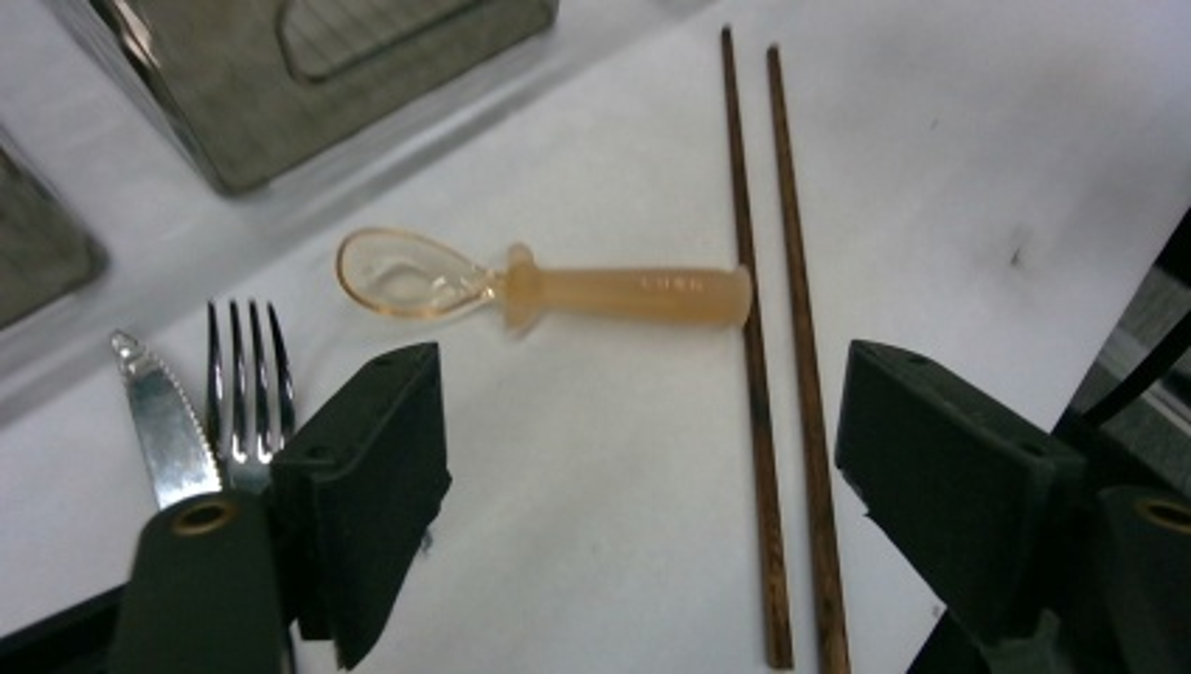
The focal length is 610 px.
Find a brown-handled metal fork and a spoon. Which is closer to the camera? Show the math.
Brown-handled metal fork: at (245, 439), depth: about 16.8 cm
Spoon: at (408, 276), depth: about 19.7 cm
Comparison: 16.8 < 19.7
Closer to the camera: brown-handled metal fork
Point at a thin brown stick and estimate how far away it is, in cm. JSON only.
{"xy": [779, 641], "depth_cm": 17.2}
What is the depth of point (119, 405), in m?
0.17
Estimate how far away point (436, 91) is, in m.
0.23
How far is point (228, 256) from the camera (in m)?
0.19
